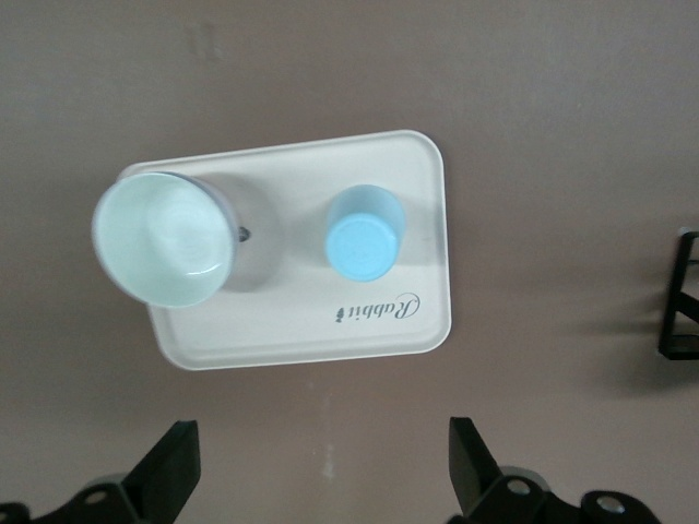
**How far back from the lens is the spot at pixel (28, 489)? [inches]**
About 21.3 inches.

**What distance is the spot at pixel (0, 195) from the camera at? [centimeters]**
About 41.5 centimeters.

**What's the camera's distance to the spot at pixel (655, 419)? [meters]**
About 0.462 meters.

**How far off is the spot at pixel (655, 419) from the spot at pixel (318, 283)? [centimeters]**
About 40.0 centimeters.

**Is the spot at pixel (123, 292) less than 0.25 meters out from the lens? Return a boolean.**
False

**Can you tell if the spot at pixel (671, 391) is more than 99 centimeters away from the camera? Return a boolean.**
False

